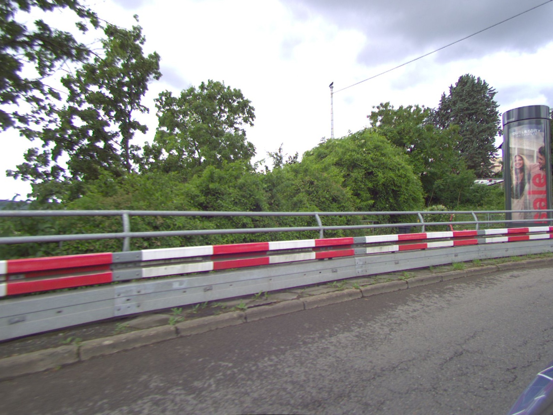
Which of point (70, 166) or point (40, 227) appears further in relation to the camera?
point (70, 166)

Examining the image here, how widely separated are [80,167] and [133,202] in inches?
278

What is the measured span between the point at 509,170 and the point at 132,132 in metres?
15.2

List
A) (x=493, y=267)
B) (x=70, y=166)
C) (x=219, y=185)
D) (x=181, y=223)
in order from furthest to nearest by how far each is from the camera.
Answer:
(x=70, y=166)
(x=219, y=185)
(x=493, y=267)
(x=181, y=223)

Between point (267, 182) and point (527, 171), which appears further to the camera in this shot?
point (527, 171)

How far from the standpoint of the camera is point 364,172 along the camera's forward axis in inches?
603

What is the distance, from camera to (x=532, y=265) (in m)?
8.11

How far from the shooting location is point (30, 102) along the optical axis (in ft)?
22.1

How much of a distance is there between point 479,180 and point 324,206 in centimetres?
3701

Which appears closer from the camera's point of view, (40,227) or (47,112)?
(40,227)

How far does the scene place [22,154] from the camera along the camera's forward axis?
38.4 ft

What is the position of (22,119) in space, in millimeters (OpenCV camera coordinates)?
(-4901, -1644, 6554)

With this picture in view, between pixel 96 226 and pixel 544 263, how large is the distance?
32.9 ft

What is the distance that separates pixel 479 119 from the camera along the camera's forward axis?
44334 millimetres

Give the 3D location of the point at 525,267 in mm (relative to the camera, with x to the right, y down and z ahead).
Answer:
(5667, 1311, 7878)

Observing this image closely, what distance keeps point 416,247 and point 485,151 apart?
1702 inches

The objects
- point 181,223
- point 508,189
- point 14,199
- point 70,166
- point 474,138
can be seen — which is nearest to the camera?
point 14,199

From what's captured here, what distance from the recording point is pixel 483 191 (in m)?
35.0

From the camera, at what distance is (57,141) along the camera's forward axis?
1218cm

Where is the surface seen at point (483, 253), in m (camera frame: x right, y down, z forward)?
(4.93, 1.05, 8.23)

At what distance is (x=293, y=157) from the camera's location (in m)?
26.0

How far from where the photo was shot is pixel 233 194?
8527 millimetres

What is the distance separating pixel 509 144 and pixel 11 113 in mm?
15270
